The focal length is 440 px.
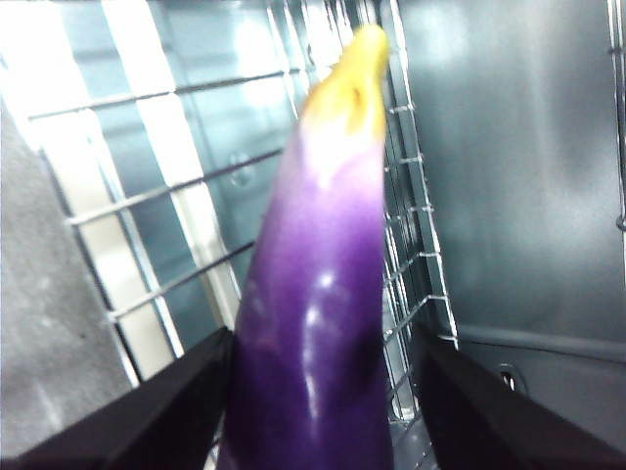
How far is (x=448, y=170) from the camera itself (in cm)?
27.3

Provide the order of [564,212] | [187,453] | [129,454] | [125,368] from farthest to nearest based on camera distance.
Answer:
[564,212], [125,368], [187,453], [129,454]

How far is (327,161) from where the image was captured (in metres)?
0.108

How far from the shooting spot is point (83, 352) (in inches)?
6.40

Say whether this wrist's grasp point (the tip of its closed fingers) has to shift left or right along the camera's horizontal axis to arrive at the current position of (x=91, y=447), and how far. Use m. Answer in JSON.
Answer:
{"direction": "left", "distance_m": 0.036}

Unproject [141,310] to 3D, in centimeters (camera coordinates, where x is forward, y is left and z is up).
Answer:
(18.0, 7.3, -3.1)

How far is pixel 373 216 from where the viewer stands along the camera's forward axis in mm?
110

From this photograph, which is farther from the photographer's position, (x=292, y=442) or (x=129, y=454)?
(x=292, y=442)

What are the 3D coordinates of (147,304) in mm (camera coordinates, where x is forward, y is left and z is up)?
(181, 71, -29)

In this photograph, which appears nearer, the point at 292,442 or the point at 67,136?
the point at 292,442

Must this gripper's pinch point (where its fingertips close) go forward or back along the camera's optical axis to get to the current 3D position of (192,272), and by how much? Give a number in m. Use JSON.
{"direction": "forward", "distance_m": 0.070}

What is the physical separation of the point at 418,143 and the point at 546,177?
0.075 meters

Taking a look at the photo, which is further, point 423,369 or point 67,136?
point 67,136

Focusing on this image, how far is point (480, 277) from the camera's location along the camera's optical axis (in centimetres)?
29.0

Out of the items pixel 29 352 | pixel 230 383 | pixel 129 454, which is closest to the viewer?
pixel 129 454

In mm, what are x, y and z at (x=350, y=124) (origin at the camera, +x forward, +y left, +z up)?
(110, -7, 27)

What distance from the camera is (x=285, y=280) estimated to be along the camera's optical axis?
10.5 centimetres

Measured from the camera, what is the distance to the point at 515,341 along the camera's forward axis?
295mm

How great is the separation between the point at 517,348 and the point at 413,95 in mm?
180

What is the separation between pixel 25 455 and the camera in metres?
0.066

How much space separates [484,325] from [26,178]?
272 millimetres

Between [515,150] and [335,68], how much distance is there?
0.171m

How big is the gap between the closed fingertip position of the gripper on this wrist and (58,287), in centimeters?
9.9

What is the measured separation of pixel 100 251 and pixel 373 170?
0.114 m

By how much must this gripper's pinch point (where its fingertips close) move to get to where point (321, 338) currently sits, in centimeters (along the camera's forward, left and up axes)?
(-2.1, 0.1, 0.5)

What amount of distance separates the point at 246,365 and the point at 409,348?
184mm

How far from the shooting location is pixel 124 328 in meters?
0.175
